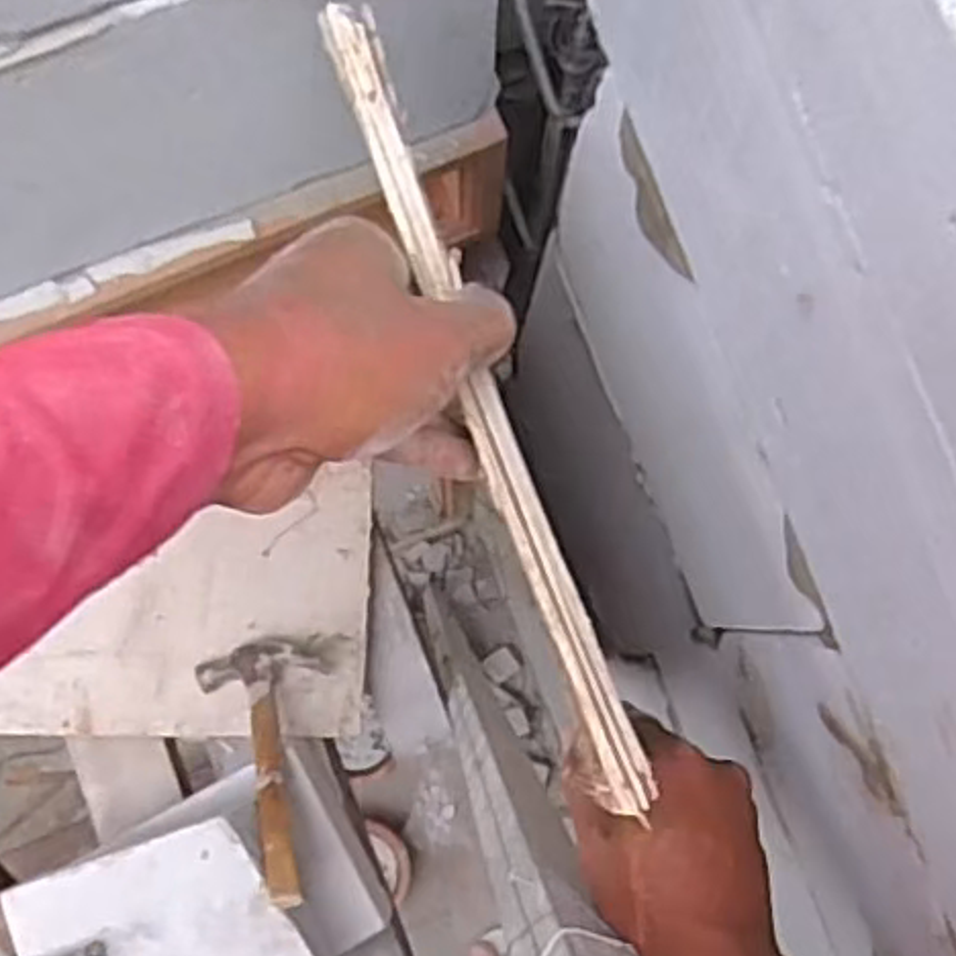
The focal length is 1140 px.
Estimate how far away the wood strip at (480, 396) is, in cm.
41.1
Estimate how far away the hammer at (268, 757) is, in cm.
108.2
